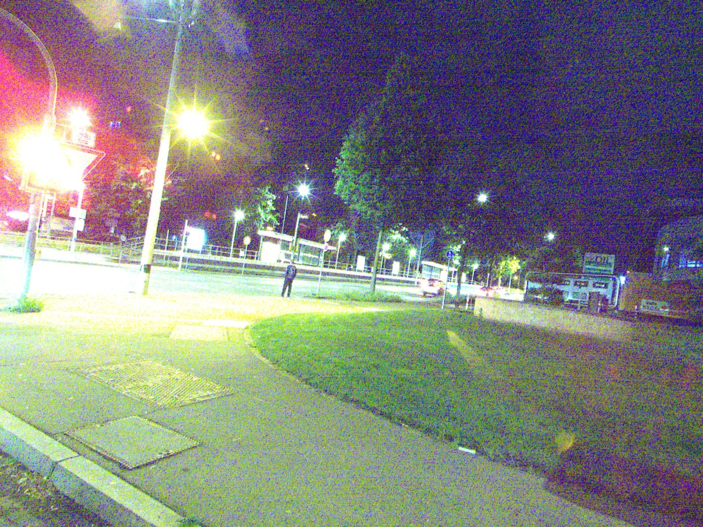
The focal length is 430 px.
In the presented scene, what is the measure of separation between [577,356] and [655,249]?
60.7m

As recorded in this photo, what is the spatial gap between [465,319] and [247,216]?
54.8 m

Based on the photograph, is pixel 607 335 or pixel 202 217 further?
pixel 202 217

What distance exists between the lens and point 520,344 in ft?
20.9

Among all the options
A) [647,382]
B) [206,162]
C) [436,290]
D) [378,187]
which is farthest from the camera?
[206,162]

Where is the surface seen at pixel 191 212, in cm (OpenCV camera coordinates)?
(-2585, -793, 7111)

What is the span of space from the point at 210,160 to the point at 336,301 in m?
61.0

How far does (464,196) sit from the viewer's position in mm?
35591

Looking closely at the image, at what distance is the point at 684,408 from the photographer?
4.64m

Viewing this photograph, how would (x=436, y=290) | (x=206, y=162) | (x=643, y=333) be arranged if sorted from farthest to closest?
(x=206, y=162), (x=436, y=290), (x=643, y=333)

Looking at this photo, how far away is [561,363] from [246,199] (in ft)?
189

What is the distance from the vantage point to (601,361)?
5820 mm

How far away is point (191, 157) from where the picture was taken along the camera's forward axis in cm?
7101

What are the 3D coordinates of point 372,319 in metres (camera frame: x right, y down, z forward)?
(0.44, 1.13, 8.93)

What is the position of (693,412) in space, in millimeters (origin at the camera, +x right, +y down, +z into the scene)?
(3722, 1560, 4570)

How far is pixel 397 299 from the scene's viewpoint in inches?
986

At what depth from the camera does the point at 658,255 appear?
5353cm

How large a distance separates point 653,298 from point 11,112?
249ft

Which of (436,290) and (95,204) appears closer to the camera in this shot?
(436,290)

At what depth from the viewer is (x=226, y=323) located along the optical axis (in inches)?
367

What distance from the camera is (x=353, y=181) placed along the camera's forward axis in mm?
24334

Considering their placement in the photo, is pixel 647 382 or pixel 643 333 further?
pixel 643 333

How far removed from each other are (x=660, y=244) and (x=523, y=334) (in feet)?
193
